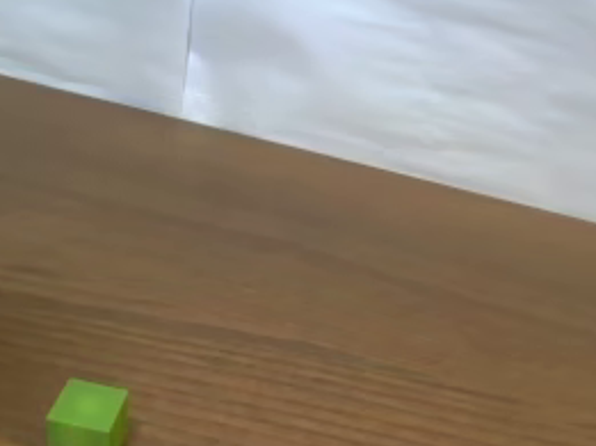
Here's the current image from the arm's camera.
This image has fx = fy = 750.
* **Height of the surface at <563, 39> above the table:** 0.13 m
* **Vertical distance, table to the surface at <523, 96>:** 0.08 m
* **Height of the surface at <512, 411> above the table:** 0.00 m
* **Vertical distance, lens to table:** 0.24 m
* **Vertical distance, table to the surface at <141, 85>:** 0.02 m
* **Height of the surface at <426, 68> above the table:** 0.09 m
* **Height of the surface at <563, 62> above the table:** 0.11 m
